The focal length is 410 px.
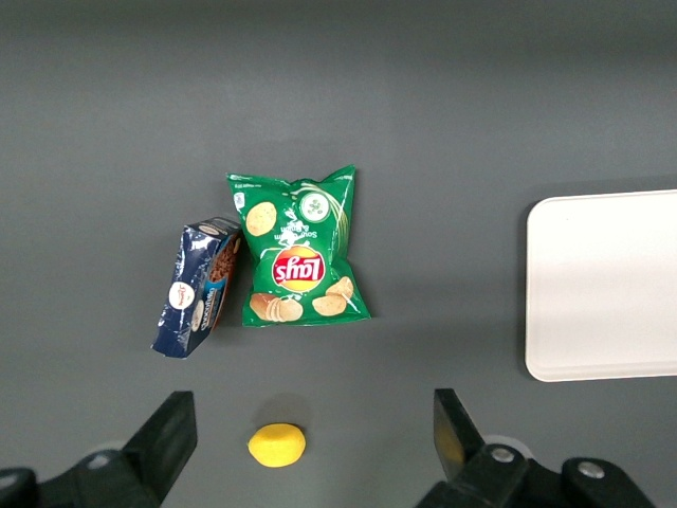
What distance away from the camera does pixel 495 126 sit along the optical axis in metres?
0.517

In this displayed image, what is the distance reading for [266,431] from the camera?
1.888 ft

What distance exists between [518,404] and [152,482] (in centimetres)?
59.0

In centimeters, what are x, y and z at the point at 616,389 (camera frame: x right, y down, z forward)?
(39.6, 18.8, 58.7)

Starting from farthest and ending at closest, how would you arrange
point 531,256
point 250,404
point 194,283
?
point 250,404, point 531,256, point 194,283

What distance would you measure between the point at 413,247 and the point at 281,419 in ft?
1.023

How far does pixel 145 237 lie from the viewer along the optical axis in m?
0.539

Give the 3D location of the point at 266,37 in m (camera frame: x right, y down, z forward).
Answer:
(-0.092, -0.270, 0.496)

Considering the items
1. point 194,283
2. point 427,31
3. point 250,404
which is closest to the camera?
point 194,283

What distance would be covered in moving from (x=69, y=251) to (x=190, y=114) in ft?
0.804

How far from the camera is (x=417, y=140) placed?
1.701ft

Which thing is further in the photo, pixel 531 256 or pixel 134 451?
pixel 531 256

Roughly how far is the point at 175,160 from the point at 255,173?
0.103m

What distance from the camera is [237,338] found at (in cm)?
57.1

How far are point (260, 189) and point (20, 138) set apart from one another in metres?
0.318

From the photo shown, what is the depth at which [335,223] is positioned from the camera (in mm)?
493

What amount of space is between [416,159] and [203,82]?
11.11 inches

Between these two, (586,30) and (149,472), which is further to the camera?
(586,30)

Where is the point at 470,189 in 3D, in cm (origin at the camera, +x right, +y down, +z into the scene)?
(16.7, -9.0, 53.1)

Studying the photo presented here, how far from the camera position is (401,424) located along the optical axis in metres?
0.595

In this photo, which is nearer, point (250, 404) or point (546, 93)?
point (546, 93)

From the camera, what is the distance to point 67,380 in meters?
0.578

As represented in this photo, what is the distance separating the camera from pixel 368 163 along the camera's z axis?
524 mm
